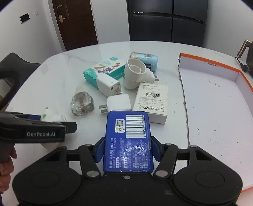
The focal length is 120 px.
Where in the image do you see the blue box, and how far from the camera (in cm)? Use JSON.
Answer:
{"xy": [127, 139], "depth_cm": 12.5}

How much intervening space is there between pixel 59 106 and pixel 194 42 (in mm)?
1445

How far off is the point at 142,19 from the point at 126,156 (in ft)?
4.14

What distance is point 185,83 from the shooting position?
263mm

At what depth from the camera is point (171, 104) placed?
228 millimetres

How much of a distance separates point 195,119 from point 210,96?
0.09 metres

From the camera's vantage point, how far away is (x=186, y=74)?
28.6cm

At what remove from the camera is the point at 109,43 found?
480mm

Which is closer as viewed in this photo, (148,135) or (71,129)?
(148,135)

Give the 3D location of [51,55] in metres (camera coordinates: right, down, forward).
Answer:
(-1.414, -1.041, 1.690)

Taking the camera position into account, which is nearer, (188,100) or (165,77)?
(188,100)

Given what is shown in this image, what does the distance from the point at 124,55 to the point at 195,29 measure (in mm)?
1149

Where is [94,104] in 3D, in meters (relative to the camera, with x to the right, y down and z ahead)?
(-0.069, -0.014, 0.244)

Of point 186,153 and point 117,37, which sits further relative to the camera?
point 117,37

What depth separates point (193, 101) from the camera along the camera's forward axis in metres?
0.23

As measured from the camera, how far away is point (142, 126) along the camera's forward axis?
0.14 meters

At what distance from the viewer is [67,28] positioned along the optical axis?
162.3 centimetres

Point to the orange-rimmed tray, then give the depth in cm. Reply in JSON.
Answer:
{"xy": [213, 101], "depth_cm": 22.0}

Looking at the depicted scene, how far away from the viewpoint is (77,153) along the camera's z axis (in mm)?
84
